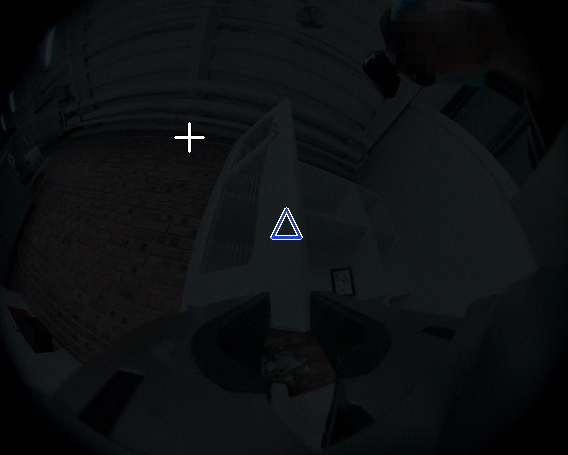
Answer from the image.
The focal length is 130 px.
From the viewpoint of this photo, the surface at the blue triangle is thirteen centimetres away.
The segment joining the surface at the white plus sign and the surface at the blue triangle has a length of one hundred thirty-eight centimetres.
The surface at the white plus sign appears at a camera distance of eighty-nine centimetres.
